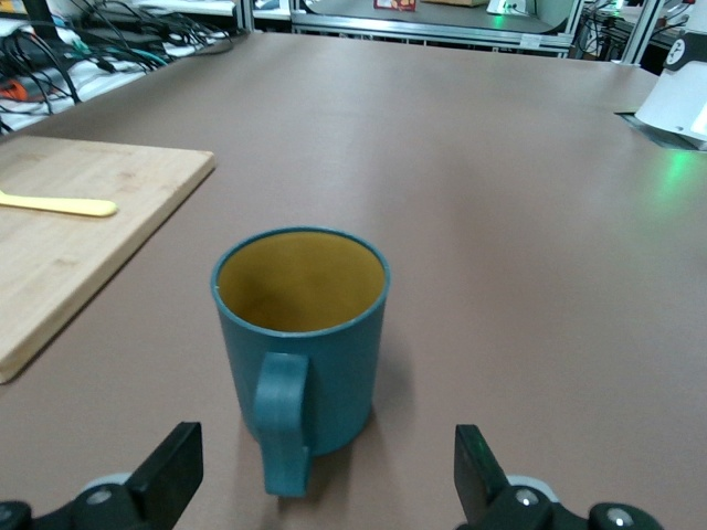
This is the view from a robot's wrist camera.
From this vantage point, how far off is the cup seen at <301, 292>?
A) 0.240m B) 0.123m
A)
The cup seen at <301, 292> length?
A) 0.181m B) 0.114m
B)
Wider than 0.1m? I mean the cup seen at <301, 292>.
A) Yes B) No
B)
